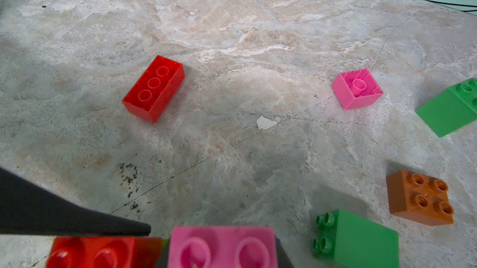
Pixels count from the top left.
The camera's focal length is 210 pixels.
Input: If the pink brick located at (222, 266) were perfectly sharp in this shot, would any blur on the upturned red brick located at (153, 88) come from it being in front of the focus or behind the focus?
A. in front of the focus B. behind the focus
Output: B
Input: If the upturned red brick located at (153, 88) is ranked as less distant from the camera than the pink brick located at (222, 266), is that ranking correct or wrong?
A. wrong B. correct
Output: A
